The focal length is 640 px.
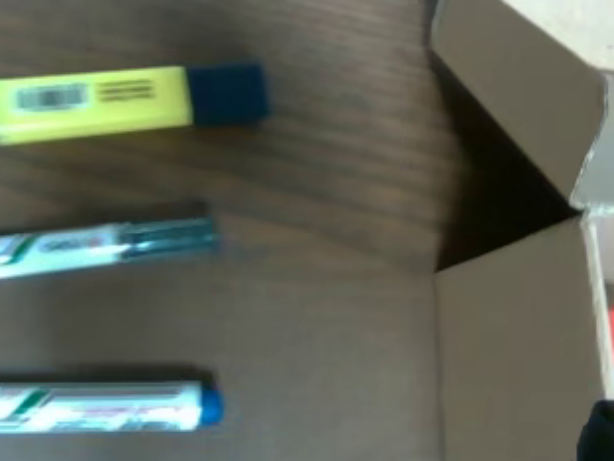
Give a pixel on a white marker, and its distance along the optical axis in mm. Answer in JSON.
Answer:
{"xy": [20, 256], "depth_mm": 221}

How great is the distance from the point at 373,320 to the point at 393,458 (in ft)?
0.178

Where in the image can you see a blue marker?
[0, 410]

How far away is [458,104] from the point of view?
302 mm

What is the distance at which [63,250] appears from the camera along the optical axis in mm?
226

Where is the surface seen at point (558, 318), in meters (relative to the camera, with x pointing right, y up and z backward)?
(0.075, -0.026, -0.195)

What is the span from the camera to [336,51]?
11.49 inches

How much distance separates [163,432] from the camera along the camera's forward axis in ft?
0.773

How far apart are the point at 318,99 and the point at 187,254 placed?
9.2cm

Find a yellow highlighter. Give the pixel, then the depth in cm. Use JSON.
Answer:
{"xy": [118, 101], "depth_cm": 24.3}

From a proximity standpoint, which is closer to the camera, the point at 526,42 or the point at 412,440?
the point at 526,42

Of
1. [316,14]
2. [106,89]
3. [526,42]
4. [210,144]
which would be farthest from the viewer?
[316,14]

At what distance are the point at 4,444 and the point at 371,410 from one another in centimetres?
13.7

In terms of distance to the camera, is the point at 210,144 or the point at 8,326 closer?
the point at 8,326

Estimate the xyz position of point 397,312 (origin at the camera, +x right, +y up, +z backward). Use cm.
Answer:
(3.7, -3.4, -27.1)

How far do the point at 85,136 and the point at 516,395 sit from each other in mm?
187

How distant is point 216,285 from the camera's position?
253mm

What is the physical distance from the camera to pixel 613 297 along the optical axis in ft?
0.984

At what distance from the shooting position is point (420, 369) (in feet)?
0.880

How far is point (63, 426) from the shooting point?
0.709 feet
